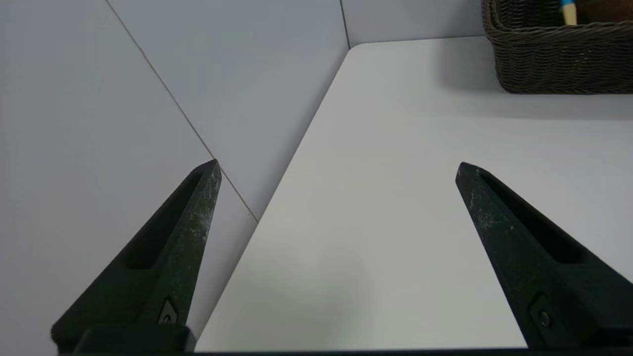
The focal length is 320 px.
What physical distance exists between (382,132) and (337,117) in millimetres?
80

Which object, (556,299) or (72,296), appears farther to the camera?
(72,296)

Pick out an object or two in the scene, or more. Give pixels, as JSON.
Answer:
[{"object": "blue-handled spoon", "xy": [568, 11]}]

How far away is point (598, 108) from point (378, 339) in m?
0.362

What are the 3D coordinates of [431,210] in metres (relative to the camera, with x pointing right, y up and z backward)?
(0.121, -0.031, -0.332)

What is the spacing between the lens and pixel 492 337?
24.3 cm

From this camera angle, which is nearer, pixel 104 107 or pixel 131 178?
pixel 104 107

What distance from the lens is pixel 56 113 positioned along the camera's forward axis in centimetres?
19.1

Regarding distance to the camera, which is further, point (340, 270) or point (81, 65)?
point (340, 270)

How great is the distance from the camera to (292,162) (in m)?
0.436

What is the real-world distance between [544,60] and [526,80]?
0.039 m

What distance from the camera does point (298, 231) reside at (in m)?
0.358

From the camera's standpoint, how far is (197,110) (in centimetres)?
29.2

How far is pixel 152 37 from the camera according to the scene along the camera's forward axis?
0.242 metres

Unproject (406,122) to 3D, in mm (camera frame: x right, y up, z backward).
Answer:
(123, 77, -431)

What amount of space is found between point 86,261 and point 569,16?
56.8cm

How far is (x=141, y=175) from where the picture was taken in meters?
0.248

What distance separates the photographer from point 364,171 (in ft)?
1.285
